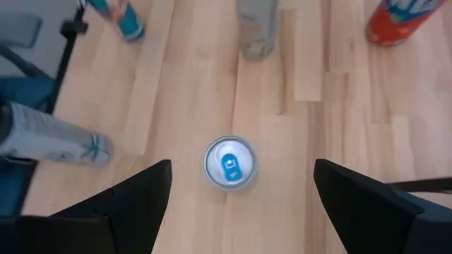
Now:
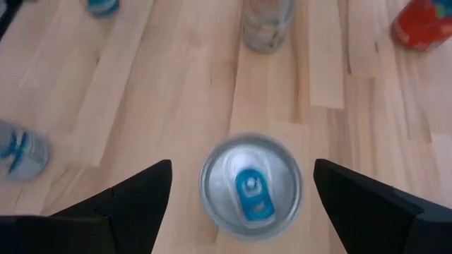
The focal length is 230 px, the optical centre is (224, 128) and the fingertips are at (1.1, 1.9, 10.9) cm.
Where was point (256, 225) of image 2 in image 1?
[232, 183]
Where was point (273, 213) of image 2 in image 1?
[241, 177]
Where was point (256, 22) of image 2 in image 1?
[247, 41]
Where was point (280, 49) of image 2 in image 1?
[270, 55]
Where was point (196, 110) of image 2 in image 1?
[207, 111]
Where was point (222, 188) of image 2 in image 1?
[215, 166]
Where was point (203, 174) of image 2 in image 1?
[204, 159]
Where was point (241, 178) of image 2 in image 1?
[224, 159]
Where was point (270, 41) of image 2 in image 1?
[261, 52]
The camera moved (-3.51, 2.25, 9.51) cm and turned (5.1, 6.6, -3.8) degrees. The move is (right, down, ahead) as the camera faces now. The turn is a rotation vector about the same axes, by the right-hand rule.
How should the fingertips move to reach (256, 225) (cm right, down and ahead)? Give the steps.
In image 1: (232, 183)
Lens distortion: small
With the camera's turn undone = (232, 183) rotated by (-5.1, -6.6, 3.8) degrees = (201, 205)
Parallax in x = 201 - 256 = -55 px
Pixels from centre = 201 - 224 = -23 px
Depth = (focal length * move right - pixels from centre * move ahead) / parallax = (230 * (-3.51) - (-23) * 9.51) / (-55) = (-807.3 - (-218.73)) / (-55) = -588.57 / (-55) = 10.7 cm
Right of the camera = (x - centre x) * depth / focal length = (256 - 224) * 10.7 / 230 = 1.5 cm
Down from the camera = (y - centre y) * depth / focal length = (225 - 128) * 10.7 / 230 = 4.5 cm
From the fingertips = (right, down, depth) - fingertips = (1.5, 4.5, 10.7) - (1.1, 1.9, 10.9) = (0.4, 2.6, -0.2) cm
Would closing now pinch that exact spot? no
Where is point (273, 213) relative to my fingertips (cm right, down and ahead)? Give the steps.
In image 1: (241, 177)
Lens distortion: small
With the camera's turn undone = (241, 177) rotated by (-5.1, -6.6, 3.8) degrees = (211, 199)
Parallax in x = 211 - 273 = -62 px
Pixels from centre = 211 - 224 = -13 px
Depth = (focal length * move right - pixels from centre * move ahead) / parallax = (230 * (-3.51) - (-13) * 9.51) / (-62) = (-807.3 - (-123.63)) / (-62) = -683.67 / (-62) = 11.0 cm
Right of the camera = (x - centre x) * depth / focal length = (273 - 224) * 11.0 / 230 = 2.3 cm
Down from the camera = (y - centre y) * depth / focal length = (213 - 128) * 11.0 / 230 = 4.1 cm
From the fingertips = (right, down, depth) - fingertips = (2.3, 4.1, 11.0) - (1.1, 1.9, 10.9) = (1.2, 2.2, 0.1) cm
Would closing now pinch that exact spot? no
